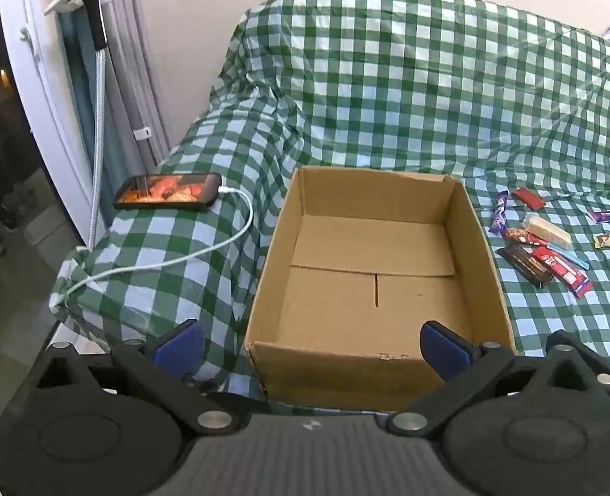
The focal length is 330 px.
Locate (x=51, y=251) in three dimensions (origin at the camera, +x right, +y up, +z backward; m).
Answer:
(-0.948, -0.016, -0.972)

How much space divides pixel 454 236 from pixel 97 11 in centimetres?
86.7

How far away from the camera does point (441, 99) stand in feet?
2.218

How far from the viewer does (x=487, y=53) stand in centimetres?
60.0

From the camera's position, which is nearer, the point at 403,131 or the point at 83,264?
the point at 83,264

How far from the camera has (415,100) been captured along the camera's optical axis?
0.691 m

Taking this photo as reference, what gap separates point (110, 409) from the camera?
0.183 ft

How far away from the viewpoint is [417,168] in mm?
715

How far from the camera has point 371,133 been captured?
2.449 ft

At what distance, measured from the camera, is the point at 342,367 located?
12.00 inches

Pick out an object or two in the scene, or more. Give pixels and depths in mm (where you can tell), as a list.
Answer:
- dark bar [525, 264]: 490 mm
- small purple sweet [607, 216]
- garment steamer [95, 34]: 516 mm
- phone [168, 192]: 427 mm
- red bar [564, 272]: 466 mm
- red packet [529, 197]: 629 mm

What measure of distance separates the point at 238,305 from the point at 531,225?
567 mm

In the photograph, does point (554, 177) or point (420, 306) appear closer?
point (420, 306)

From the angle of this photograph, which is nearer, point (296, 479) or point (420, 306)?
point (296, 479)

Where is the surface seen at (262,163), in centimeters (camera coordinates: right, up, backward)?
(-7.8, 15.4, -59.0)

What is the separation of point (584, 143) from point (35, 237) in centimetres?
185.6

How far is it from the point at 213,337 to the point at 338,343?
153 mm

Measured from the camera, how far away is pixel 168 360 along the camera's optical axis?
103 mm
